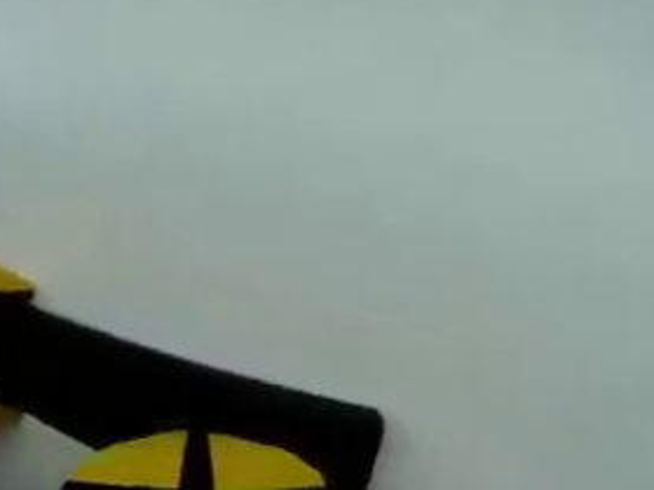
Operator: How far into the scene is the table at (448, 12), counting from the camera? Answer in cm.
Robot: approximately 14.2 centimetres
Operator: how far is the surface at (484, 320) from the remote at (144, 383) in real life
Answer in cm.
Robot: approximately 9.7 centimetres
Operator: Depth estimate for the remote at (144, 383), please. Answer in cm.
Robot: approximately 13.4 centimetres
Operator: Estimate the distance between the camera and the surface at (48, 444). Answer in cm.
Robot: approximately 14.9 centimetres
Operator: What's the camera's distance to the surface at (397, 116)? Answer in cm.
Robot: approximately 14.2 centimetres
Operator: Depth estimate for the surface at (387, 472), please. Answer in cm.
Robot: approximately 12.8 centimetres
